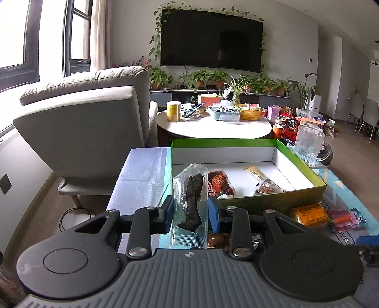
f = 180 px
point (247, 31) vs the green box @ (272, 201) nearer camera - the green box @ (272, 201)
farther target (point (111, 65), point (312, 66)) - point (312, 66)
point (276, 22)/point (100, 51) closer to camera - point (100, 51)
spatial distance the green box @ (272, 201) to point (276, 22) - 3.3m
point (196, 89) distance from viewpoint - 2.4m
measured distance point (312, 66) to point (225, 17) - 2.0m
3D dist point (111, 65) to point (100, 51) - 0.3m
